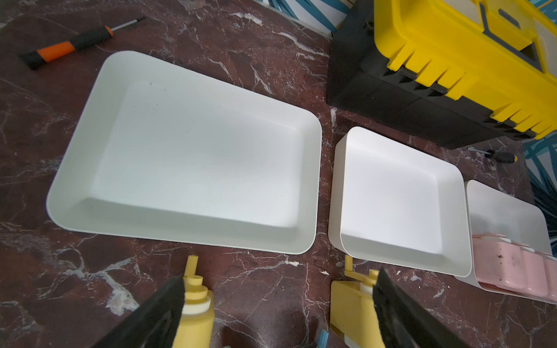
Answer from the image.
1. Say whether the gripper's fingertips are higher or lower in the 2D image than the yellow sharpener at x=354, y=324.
Higher
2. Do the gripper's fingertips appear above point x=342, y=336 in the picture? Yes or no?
Yes
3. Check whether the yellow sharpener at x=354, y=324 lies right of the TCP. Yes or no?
Yes
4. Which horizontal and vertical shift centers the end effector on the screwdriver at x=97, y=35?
0.224m left / 0.122m up
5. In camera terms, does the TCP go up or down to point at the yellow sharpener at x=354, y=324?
Down
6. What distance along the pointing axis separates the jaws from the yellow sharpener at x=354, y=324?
0.066m
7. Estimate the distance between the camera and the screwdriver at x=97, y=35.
0.241m
